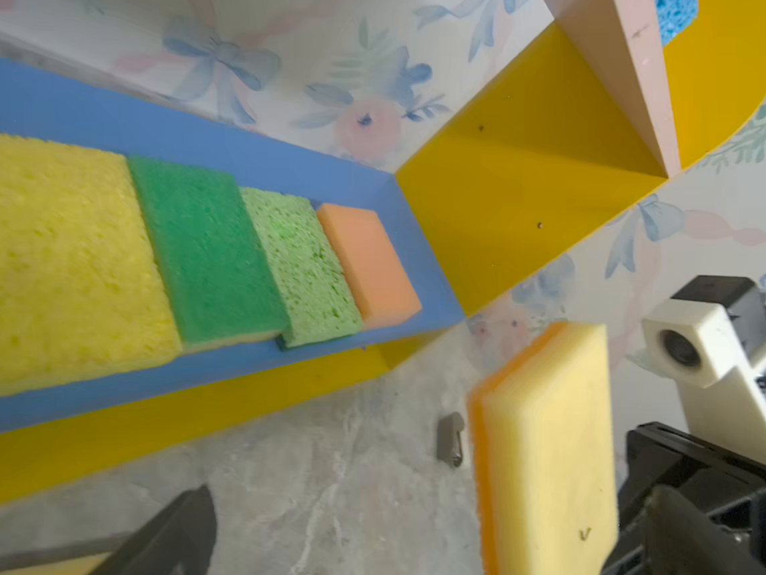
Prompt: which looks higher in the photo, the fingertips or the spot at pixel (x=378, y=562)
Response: the fingertips

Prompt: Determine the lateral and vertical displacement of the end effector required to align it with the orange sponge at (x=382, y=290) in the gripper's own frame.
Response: left 3.3 cm and down 10.2 cm

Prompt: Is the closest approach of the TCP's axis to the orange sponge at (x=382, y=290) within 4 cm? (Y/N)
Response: N

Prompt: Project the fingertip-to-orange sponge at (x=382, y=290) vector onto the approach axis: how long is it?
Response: about 25.8 cm

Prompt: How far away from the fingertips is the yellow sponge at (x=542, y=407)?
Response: about 5.2 cm

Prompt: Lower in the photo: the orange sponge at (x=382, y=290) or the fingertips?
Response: the fingertips

